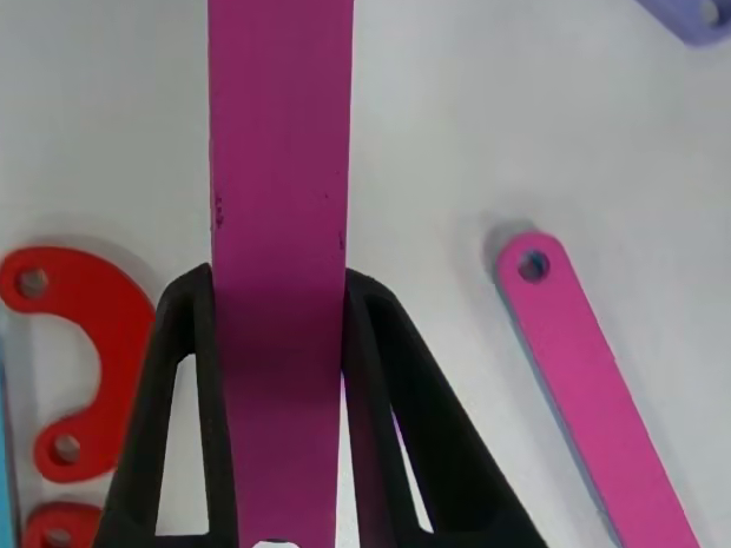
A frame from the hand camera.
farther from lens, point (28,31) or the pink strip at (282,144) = point (28,31)
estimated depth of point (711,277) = 253 mm
